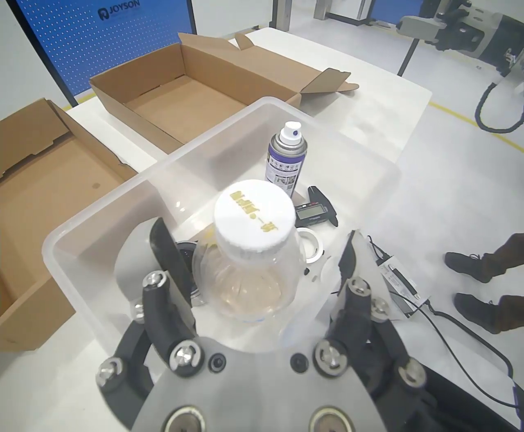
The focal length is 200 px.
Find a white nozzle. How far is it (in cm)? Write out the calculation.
Pixel: (290, 135)
Opposite edges: (290, 121), (290, 144)
Span in the image = 144 - 121 = 23 px
True span ~ 2.3 cm
Distance from the camera = focal length * true span / span in the image = 200 * 2.3 / 23 = 20.0 cm
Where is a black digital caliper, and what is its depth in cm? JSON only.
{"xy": [315, 210], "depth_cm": 27.6}
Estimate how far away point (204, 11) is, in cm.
196.6
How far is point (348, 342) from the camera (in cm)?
6.6
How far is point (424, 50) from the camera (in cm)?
276.5
